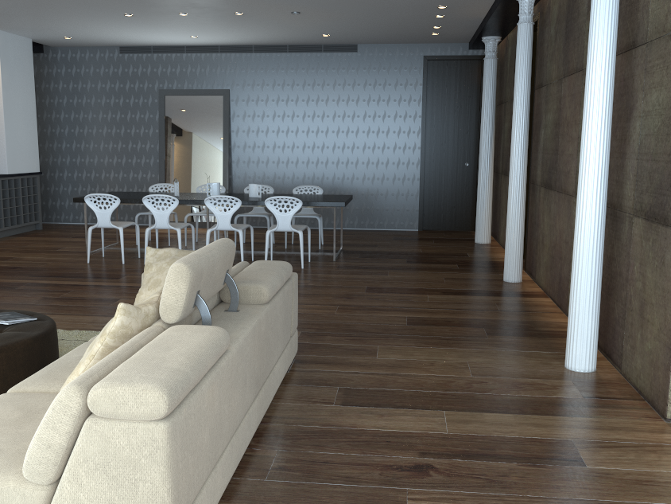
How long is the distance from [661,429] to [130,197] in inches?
271

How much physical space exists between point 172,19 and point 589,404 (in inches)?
293

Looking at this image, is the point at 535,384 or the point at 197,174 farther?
the point at 197,174

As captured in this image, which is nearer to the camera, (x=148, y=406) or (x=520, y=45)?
(x=148, y=406)

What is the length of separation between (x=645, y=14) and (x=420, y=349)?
8.27 feet

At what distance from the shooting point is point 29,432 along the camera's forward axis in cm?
250

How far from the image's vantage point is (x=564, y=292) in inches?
239

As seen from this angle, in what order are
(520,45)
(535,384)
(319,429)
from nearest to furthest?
(319,429), (535,384), (520,45)

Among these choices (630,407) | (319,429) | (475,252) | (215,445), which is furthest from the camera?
(475,252)

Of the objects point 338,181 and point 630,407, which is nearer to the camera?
point 630,407

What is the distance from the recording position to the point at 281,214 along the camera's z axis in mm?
8020

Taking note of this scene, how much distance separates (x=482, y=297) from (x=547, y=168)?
4.74 feet

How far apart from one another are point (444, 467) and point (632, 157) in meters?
2.37

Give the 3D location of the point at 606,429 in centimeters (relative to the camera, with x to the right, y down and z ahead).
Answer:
(137, 90, 357)

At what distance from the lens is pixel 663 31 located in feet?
12.7

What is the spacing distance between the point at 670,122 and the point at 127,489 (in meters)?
3.21

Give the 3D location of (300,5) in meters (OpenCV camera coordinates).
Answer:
(-0.41, -2.87, 8.26)

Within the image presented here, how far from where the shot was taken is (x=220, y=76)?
1169 centimetres

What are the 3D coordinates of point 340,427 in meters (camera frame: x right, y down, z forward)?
(0.03, 0.89, 3.56)

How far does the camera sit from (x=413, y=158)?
11580 millimetres

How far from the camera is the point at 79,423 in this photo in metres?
2.14

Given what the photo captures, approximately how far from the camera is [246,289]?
11.9 feet

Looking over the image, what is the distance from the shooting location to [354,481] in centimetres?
299
